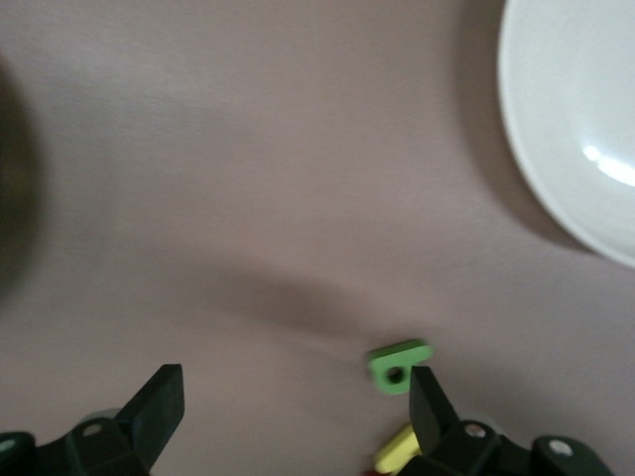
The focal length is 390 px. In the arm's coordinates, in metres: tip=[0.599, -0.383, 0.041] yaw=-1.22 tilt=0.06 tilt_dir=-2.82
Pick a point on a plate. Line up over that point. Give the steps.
Plate: at (566, 52)
Going straight down, the gripper lands at: (301, 343)
Error right in the picture ≈ 0.128 m
Error up in the picture ≈ 0.145 m
Picture right, in the arm's axes = (cos(yaw), sin(yaw)) = (cos(-1.22), sin(-1.22)) = (0.344, -0.939)
Picture up, in the arm's axes = (-sin(yaw), cos(yaw)) = (0.939, 0.344)
Move = error right * picture right + error up * picture up = 0.128 * (0.344, -0.939) + 0.145 * (0.939, 0.344) = (0.180, -0.070) m
New position = tip + move = (0.599, -0.383) + (0.180, -0.070) = (0.779, -0.453) m
Distance to move = sqrt(0.180^2 + (-0.070)^2) = 0.193 m
Lined up before moving (within 0.02 m)? 0.193 >= 0.02, so no
